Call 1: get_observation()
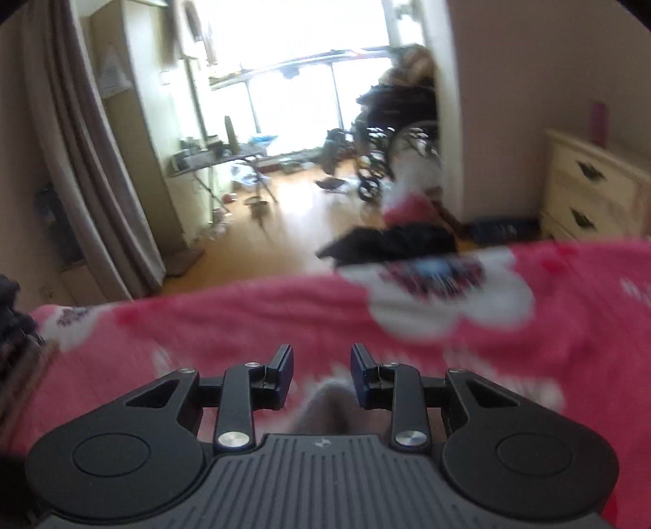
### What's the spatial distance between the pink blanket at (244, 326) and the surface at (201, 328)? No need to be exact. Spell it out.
six centimetres

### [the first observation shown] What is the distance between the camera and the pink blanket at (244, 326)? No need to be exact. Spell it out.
thirty-three centimetres

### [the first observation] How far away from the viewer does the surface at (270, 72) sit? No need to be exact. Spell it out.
two hundred twenty-two centimetres

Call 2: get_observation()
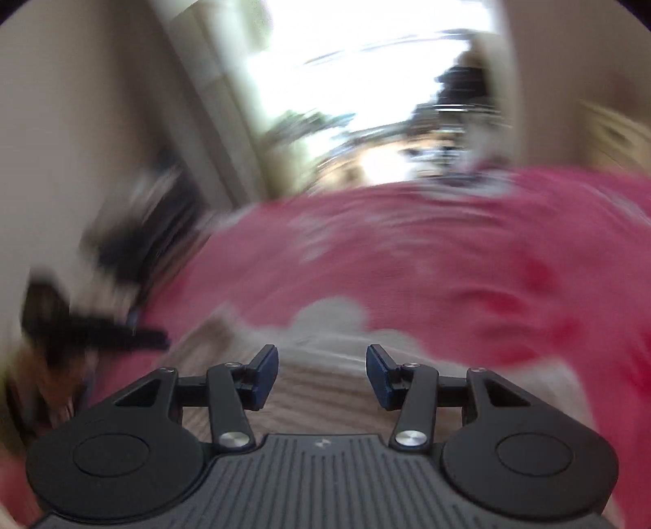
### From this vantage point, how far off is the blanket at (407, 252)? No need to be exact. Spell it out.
forty-two centimetres

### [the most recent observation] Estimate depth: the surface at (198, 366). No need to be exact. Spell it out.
thirty-three centimetres

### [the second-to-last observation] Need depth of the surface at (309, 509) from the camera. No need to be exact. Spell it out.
four centimetres

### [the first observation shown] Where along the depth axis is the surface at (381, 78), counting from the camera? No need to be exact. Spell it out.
one hundred thirty-six centimetres

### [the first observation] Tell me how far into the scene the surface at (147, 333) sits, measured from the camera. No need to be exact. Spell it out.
thirty-four centimetres

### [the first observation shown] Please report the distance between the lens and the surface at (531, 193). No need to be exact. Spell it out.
one hundred nine centimetres

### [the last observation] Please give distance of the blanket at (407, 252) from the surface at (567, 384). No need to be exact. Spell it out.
twenty-nine centimetres

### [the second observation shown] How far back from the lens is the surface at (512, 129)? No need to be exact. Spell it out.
one hundred twenty centimetres

